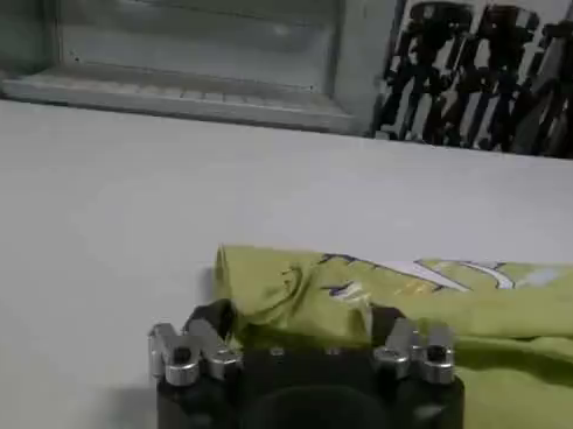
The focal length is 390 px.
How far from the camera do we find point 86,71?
3.761 ft

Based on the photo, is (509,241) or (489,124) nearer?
(509,241)

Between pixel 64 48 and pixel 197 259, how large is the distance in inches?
50.58

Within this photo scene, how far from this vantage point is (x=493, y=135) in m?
1.453

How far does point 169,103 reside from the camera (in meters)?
0.989

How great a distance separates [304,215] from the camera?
35.8 cm

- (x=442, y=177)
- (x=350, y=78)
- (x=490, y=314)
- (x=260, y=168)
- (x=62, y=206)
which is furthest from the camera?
(x=350, y=78)

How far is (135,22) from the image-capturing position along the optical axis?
1224 millimetres

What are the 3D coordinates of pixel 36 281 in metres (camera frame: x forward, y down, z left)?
(0.221, 0.040, 0.147)

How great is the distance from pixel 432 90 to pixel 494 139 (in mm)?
462

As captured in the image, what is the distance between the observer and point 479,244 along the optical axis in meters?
0.358

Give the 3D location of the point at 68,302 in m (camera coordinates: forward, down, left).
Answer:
(0.210, 0.049, 0.122)

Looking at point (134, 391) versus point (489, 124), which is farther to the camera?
point (489, 124)

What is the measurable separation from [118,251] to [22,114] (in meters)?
0.370

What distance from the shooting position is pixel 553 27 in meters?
1.358

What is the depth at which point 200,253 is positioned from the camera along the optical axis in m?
0.274

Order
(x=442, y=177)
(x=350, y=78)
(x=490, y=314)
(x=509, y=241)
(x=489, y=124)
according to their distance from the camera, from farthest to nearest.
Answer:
(x=489, y=124) > (x=350, y=78) > (x=442, y=177) > (x=509, y=241) > (x=490, y=314)

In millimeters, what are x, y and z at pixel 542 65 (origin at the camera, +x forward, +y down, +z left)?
(1449, -549, -943)

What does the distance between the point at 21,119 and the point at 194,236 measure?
359 mm

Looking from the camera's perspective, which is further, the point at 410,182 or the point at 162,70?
the point at 162,70

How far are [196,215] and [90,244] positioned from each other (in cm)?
8.9

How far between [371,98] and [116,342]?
3.077ft

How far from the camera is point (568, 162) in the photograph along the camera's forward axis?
71.5 centimetres
